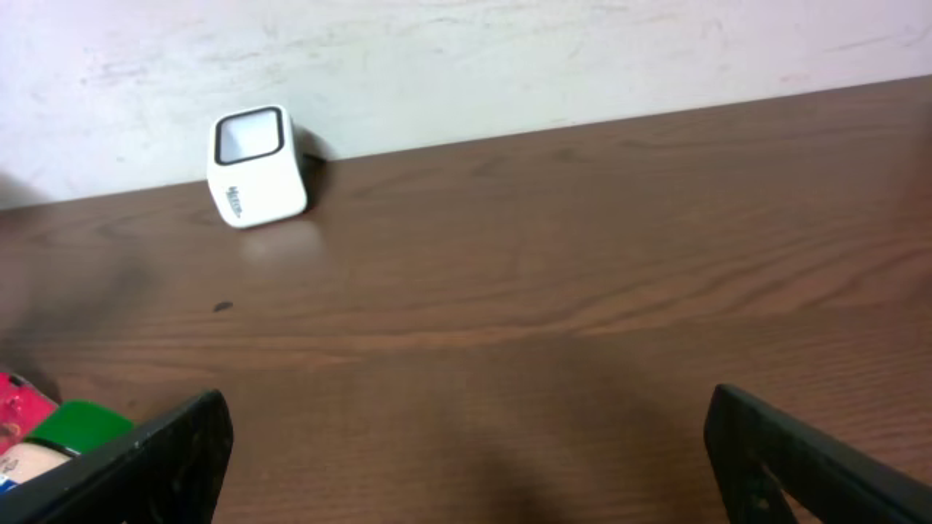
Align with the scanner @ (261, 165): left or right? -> Left.
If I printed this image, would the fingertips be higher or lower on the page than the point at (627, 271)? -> Lower.
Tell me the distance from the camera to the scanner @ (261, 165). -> 0.460m.
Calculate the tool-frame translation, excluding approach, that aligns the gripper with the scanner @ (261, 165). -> Left: 0.199m / down: 0.035m.
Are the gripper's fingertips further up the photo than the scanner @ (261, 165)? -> No.
